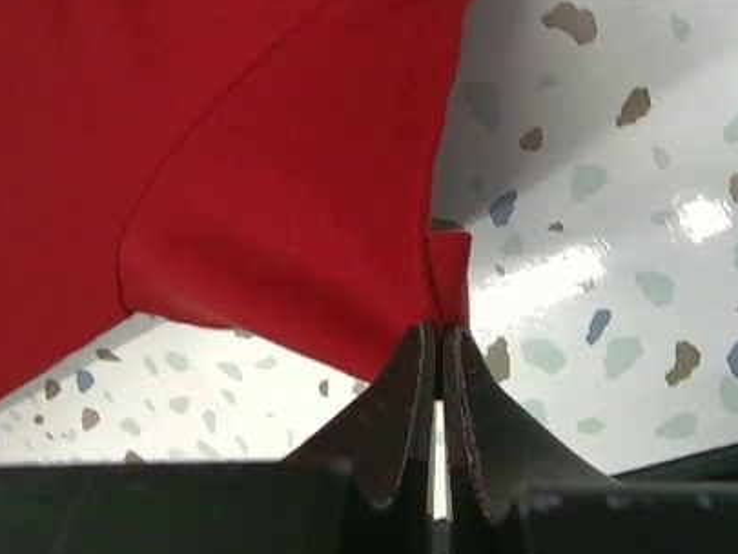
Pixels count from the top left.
deeper of the spot at column 354, row 203 and the spot at column 698, row 228 - The spot at column 354, row 203
viewer distance to the spot at column 338, row 73 - 10.8 inches
the spot at column 653, row 410 z-depth - 10.7 inches
the spot at column 660, row 287 depth estimate - 9.9 inches
spatial distance the spot at column 698, row 228 to the spot at column 338, row 73 - 5.7 inches
depth of the spot at column 713, row 61 - 8.6 inches
camera range to the spot at column 558, row 290 - 10.7 inches
